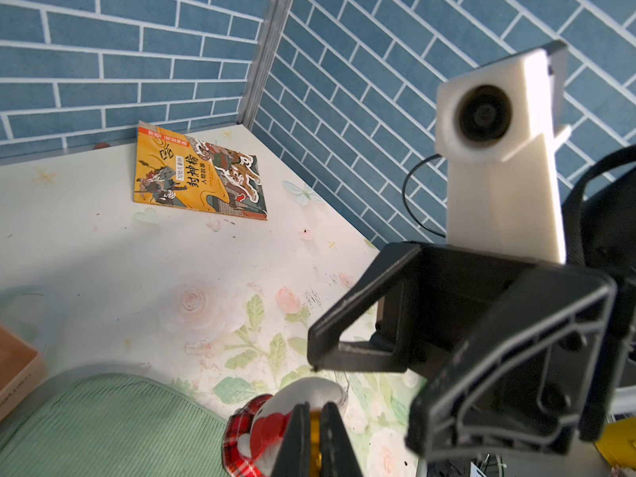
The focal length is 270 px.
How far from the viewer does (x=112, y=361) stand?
28.7cm

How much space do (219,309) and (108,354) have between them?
0.426 feet

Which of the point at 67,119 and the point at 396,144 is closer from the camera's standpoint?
the point at 67,119

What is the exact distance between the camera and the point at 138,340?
31.1 centimetres

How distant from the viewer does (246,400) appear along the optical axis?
1.069ft

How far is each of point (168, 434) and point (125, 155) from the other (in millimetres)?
420

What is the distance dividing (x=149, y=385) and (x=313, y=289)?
0.28 meters

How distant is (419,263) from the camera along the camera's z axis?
0.461ft

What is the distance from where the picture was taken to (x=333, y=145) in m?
0.67

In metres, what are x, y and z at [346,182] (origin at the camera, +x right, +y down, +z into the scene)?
(0.072, -0.131, 0.692)

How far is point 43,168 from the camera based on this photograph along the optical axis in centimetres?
38.3

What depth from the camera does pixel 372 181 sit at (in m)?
0.66

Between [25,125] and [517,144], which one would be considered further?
[25,125]

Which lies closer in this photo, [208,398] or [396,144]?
[208,398]

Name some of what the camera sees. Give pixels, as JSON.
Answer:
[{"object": "decoration", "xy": [269, 426]}]

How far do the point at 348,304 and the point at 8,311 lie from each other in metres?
0.37

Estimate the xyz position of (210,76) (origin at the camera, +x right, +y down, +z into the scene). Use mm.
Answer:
(-226, -316, 574)

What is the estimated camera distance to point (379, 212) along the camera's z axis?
0.69 m
